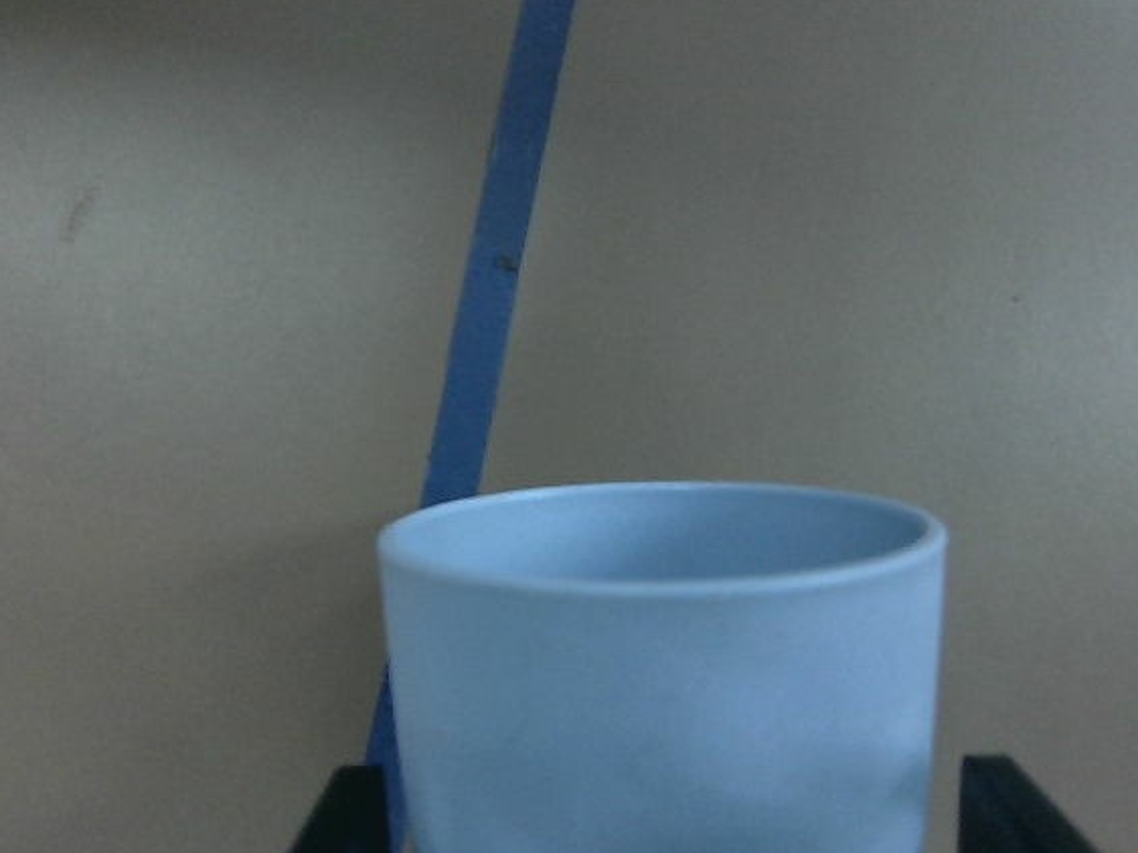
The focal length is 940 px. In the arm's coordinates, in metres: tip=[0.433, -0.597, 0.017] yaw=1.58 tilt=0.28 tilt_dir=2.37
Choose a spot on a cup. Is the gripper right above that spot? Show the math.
Cup: pixel (667, 706)
Spot straight below the gripper: (667, 783)
Error right in the picture ~ -0.013 m
Error up in the picture ~ 0.023 m
Picture right, in the arm's axes = (cos(yaw), sin(yaw)) = (cos(1.58), sin(1.58)) = (-0.009, 1.000)
Picture up, in the arm's axes = (-sin(yaw), cos(yaw)) = (-1.000, -0.009)
Move = error right * picture right + error up * picture up = -0.013 * (-0.009, 1.000) + 0.023 * (-1.000, -0.009) = (-0.023, -0.013) m
New position = tip + move = (0.433, -0.597) + (-0.023, -0.013) = (0.410, -0.610) m
Distance to move = sqrt((-0.023)**2 + (-0.013)**2) = 0.026 m
Lined up (within 0.02 m)? 0.026 >= 0.02, so no
